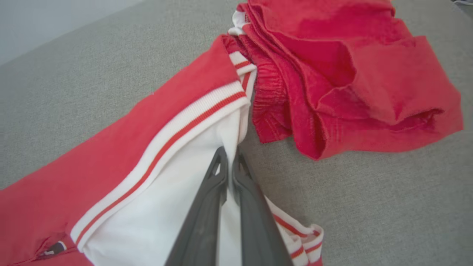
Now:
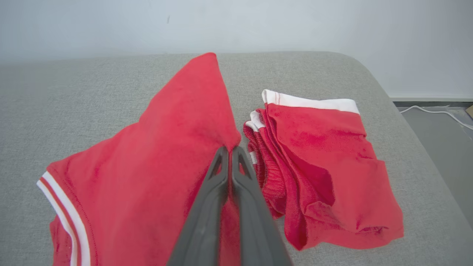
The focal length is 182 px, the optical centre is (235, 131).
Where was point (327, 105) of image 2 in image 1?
out of view
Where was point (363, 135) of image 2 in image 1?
[391, 11]
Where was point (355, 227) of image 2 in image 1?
[394, 116]
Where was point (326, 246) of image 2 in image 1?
[357, 159]
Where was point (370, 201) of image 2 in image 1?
[412, 82]
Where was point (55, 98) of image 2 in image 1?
[38, 75]
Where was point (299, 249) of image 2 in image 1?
[317, 158]
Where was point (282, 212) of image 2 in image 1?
[292, 126]
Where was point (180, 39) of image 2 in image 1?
out of view
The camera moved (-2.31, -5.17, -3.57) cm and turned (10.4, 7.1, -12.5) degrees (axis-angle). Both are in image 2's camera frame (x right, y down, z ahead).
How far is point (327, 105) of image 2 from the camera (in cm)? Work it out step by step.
In image 1: out of view, so can't triangulate
Depth by eye ≈ 21.8 cm
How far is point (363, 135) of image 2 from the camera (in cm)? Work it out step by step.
In image 1: (391, 11)
Lens distortion: too large to triangulate
Depth by eye ≈ 22.1 cm
